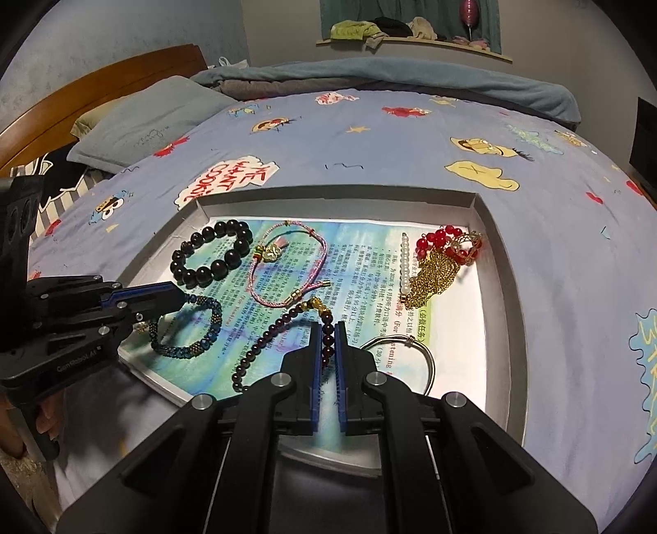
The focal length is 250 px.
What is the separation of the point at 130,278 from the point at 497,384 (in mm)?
293

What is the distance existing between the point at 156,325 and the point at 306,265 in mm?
133

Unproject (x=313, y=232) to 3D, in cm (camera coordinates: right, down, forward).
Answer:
(-1.0, -3.2, 21.9)

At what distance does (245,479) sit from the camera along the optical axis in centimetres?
4.0

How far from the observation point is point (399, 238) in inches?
7.71

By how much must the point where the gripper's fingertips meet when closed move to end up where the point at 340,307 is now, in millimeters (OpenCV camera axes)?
(9, -12, 33)

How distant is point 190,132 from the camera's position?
65.2cm

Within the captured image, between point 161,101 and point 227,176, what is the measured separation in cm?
81.6

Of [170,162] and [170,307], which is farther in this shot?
[170,162]

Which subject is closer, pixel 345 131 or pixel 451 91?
pixel 345 131

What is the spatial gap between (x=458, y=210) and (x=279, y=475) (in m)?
0.22

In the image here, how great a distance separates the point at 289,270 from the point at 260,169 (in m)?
0.23

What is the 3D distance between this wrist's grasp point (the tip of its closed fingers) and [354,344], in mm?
22

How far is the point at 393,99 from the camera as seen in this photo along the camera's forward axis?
0.66 metres

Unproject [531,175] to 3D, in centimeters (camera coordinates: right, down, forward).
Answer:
(30.3, -13.8, 25.9)

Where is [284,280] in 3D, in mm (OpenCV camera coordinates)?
(-30, 8, 187)

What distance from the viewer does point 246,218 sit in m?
0.25

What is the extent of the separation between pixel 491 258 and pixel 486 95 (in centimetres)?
96.6

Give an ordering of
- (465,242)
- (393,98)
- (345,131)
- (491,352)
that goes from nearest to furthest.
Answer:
(491,352) < (465,242) < (345,131) < (393,98)

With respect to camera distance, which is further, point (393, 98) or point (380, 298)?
point (393, 98)

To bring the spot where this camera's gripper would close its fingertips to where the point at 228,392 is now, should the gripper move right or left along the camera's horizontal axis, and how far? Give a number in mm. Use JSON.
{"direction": "left", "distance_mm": 58}

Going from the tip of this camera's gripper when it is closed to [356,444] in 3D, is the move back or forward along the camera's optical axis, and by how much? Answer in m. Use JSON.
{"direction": "back", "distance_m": 0.030}

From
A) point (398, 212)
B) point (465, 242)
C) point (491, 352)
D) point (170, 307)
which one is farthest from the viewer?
point (398, 212)

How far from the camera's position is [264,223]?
0.790 ft

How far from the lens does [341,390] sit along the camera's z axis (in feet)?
0.26

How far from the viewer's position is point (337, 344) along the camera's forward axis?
0.10 meters

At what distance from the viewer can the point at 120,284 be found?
0.449ft
